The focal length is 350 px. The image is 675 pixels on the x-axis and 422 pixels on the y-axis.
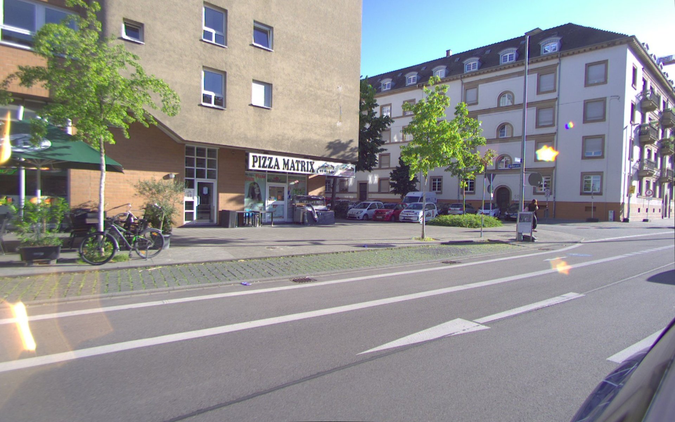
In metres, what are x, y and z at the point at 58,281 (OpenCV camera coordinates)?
(-5.25, 1.38, 6.69)

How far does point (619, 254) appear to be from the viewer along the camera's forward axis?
1117 cm

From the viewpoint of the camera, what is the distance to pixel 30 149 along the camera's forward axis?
8076mm

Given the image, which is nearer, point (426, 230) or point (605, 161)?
point (426, 230)

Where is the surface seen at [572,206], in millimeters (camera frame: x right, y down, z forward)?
(22136, 2, 32233)

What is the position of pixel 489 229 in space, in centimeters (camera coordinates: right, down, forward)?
(831, 114, 1852)

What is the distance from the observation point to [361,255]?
34.4 feet

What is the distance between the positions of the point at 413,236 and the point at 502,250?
3.63 metres

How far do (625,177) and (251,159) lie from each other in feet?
104

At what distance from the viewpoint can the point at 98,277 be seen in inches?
280

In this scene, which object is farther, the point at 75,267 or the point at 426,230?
the point at 426,230

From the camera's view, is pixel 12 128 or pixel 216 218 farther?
pixel 216 218

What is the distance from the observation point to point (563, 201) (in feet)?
107

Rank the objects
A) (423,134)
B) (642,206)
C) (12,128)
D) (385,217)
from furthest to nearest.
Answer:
(642,206)
(385,217)
(423,134)
(12,128)

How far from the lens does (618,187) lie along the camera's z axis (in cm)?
3002

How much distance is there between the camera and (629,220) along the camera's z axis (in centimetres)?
2878

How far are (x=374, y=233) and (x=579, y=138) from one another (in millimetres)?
27266

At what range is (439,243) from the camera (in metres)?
13.5

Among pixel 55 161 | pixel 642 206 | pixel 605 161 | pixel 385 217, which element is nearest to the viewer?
pixel 55 161

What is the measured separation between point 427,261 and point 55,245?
1034 cm

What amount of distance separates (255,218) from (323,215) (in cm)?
416

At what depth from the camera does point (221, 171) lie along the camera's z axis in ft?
56.9

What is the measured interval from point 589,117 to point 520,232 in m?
24.0
